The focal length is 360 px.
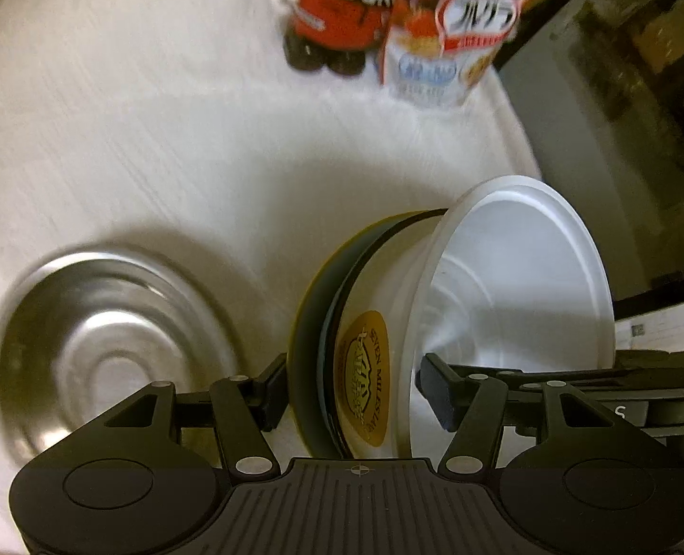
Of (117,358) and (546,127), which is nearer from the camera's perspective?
(117,358)

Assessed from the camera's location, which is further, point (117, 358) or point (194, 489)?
point (117, 358)

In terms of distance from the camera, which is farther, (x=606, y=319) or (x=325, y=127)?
(x=325, y=127)

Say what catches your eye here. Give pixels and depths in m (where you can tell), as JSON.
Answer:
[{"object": "white plastic bowl", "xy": [515, 295], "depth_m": 0.198}, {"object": "yellow oval label", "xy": [365, 381]}, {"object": "stainless steel bowl", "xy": [105, 357], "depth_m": 0.204}, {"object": "cereal bag", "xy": [453, 34], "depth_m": 0.257}, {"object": "yellow-rimmed plate", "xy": [305, 343]}]

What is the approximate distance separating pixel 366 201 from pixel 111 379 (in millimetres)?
249

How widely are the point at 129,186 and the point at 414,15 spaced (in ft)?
0.89

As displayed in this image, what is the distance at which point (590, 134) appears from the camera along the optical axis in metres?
0.29

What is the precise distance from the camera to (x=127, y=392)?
0.671ft

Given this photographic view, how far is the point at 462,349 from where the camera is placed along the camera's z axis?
0.21m

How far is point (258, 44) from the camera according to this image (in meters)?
0.31

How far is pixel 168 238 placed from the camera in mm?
244

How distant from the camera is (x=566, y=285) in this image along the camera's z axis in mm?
182

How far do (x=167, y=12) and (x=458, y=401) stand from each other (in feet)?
1.25

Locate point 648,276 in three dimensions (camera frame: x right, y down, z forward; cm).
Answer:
(28.1, 0.0, 24.0)

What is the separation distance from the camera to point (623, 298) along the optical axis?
265 millimetres

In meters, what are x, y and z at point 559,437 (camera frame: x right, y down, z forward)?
(0.046, 0.035, 0.061)

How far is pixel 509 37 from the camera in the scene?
1.059ft

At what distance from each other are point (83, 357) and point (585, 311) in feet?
1.08
